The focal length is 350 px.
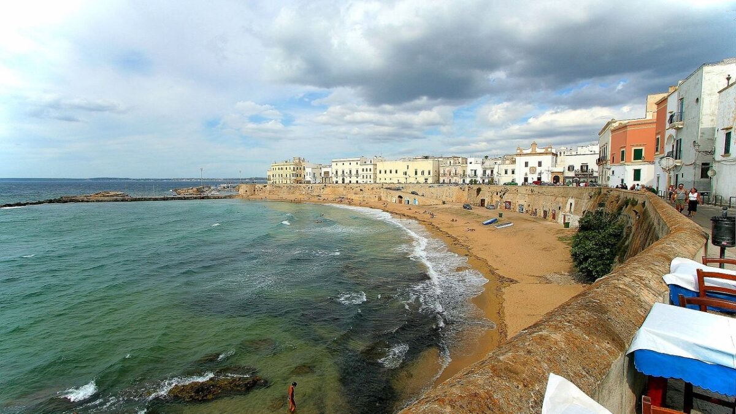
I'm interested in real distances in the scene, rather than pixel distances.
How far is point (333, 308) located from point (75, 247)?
33.0m

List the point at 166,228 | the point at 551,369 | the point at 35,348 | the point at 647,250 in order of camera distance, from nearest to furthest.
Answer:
the point at 551,369 < the point at 647,250 < the point at 35,348 < the point at 166,228

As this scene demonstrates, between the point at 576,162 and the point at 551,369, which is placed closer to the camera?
the point at 551,369

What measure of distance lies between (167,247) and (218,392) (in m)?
28.5

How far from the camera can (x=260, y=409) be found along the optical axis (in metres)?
10.8

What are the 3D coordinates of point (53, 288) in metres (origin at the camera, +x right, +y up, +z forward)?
(-20.45, -5.31, 22.69)

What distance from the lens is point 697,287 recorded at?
4508 mm

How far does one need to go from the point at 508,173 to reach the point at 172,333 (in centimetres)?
6461

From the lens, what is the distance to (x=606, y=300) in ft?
14.0

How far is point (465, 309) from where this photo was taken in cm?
1792

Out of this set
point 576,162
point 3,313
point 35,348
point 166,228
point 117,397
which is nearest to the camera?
point 117,397

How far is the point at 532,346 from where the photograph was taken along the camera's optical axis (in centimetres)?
336

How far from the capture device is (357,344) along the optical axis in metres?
14.8

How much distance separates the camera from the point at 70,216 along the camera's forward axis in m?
62.3

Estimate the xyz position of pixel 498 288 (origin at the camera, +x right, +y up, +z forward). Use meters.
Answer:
(7.65, -4.77, 20.38)

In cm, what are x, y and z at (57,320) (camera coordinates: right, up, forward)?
(-1584, -580, 1781)

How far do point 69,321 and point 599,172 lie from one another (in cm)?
5619

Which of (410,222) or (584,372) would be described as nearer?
(584,372)

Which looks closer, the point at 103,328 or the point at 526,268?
the point at 103,328

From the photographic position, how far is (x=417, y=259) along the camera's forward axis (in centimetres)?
2845

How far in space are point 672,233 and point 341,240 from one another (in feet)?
101

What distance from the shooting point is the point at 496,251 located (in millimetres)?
29172

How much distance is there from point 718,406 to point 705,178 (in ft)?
74.5
